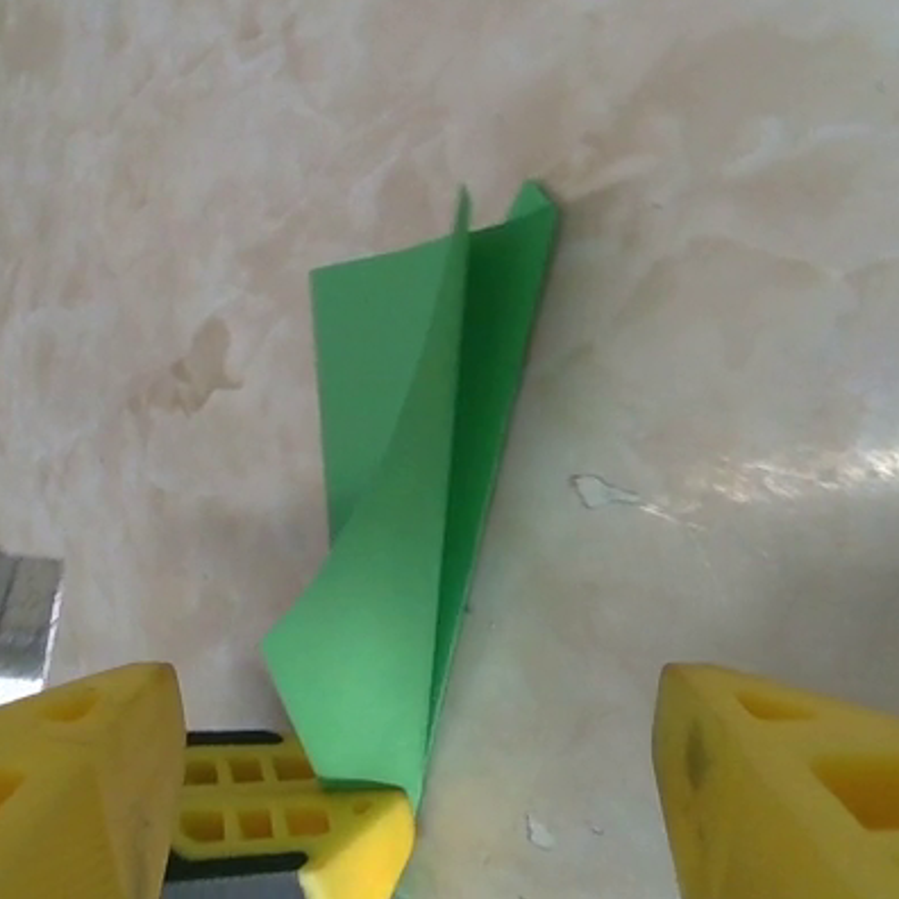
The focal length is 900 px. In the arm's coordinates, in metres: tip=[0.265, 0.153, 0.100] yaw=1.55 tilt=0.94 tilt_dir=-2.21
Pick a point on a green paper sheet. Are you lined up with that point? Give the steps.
Green paper sheet: pixel (425, 407)
Going straight down, the gripper lands at: (806, 584)
Gap right in the picture ≈ -0.073 m
Gap up in the picture ≈ 0.031 m
Picture right, in the arm's axes = (cos(yaw), sin(yaw)) = (cos(1.55), sin(1.55)) = (0.021, 1.000)
Picture up, in the arm's axes = (-sin(yaw), cos(yaw)) = (-1.000, 0.021)
Move = gap right · picture right + gap up · picture up = -0.073 · (0.021, 1.000) + 0.031 · (-1.000, 0.021) = (-0.033, -0.072) m
Target = tip + move = (0.265, 0.153) + (-0.033, -0.072) = (0.232, 0.081) m
Distance to move = √((-0.033)² + (-0.072)²) = 0.079 m
Lined up (within 0.02 m)? 0.079 ≥ 0.02, so no
